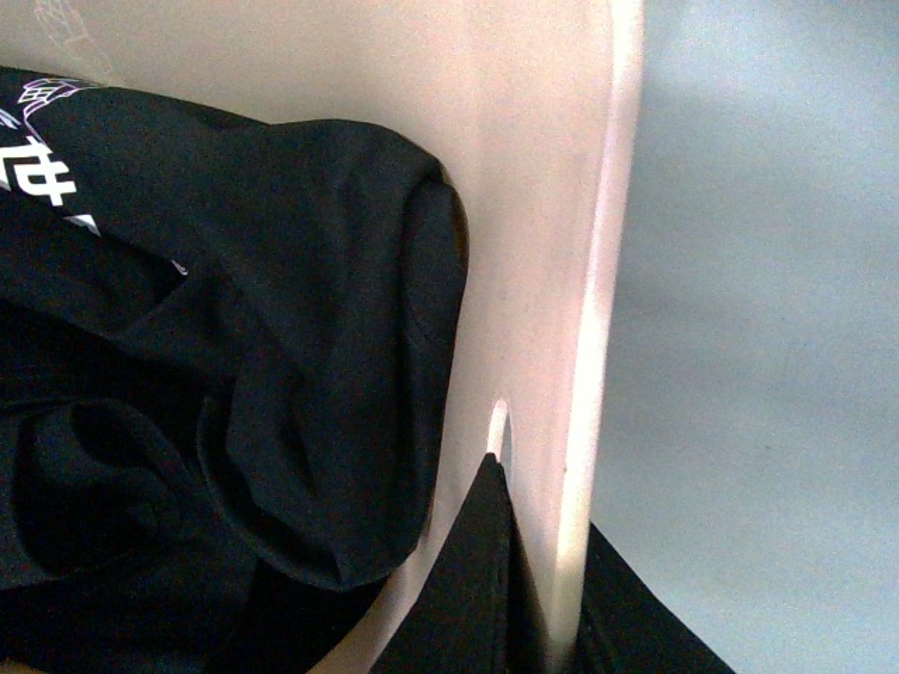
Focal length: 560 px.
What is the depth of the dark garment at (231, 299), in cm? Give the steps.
True size ≈ 21.2 cm
Edges: (231, 115), (231, 629)
Apparent size = 629 - 115 = 514 px
Distance from the camera = focal length · true size / apparent size = 560 · 21.2 / 514 = 23.1 cm
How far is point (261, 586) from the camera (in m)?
0.245
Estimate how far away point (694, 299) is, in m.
0.299
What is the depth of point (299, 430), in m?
0.211
